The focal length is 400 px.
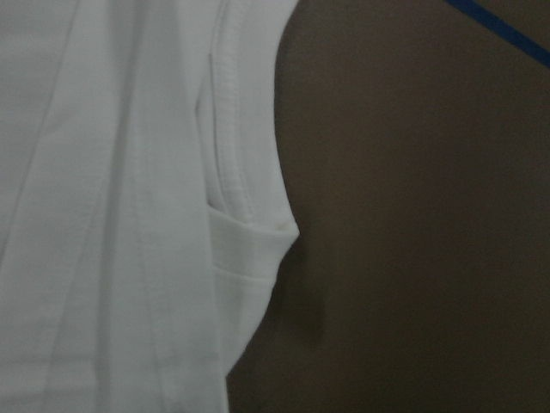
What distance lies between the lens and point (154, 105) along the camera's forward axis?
0.14 metres

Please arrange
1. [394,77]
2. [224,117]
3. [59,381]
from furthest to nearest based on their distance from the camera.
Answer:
[394,77]
[224,117]
[59,381]

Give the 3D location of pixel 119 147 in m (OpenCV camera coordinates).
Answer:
(-0.055, -0.020, 0.140)

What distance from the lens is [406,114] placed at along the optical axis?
202mm

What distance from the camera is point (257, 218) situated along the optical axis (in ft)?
0.54

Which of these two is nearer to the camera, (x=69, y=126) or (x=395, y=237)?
(x=69, y=126)

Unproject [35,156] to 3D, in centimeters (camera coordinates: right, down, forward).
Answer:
(-7.8, -1.6, 12.9)

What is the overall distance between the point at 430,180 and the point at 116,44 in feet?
0.53

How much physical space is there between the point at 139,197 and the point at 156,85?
4.1 cm

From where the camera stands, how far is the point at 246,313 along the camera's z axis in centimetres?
16.1

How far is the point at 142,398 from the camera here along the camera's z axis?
14.4 cm

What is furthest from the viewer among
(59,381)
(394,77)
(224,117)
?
(394,77)

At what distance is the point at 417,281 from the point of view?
207 mm

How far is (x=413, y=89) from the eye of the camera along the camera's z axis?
204 mm

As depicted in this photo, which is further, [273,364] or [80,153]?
[273,364]

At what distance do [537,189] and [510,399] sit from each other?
0.432ft

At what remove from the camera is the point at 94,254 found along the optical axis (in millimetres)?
137

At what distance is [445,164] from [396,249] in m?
0.06

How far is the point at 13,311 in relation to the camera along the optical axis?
0.414 feet

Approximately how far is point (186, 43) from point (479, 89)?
0.555 ft

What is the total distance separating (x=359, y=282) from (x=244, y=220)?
68 mm

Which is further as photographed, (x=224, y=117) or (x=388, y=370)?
(x=388, y=370)

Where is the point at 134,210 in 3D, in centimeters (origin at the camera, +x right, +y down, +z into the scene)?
(-5.1, 0.2, 14.3)
